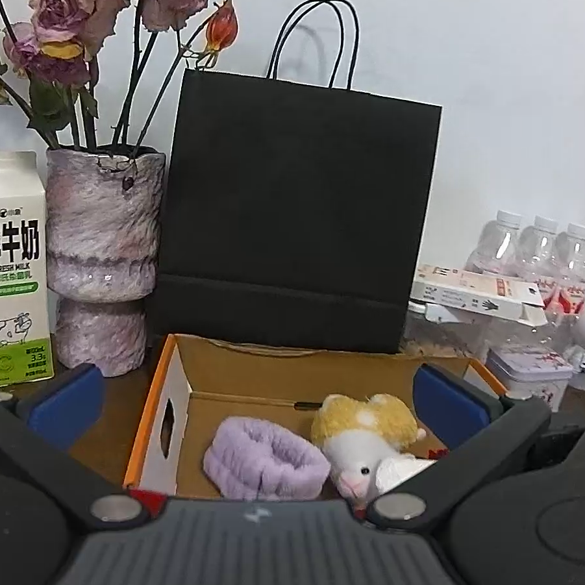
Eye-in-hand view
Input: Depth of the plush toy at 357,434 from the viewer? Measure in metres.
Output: 0.37 metres.
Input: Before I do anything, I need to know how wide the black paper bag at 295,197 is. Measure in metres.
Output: 0.25 metres.
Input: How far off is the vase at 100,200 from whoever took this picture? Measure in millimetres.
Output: 431 millimetres.
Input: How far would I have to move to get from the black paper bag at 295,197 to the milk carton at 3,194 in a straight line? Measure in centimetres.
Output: 27 centimetres.
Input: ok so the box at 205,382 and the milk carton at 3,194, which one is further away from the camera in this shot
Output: The box.
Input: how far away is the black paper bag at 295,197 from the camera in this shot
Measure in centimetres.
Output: 45 centimetres.
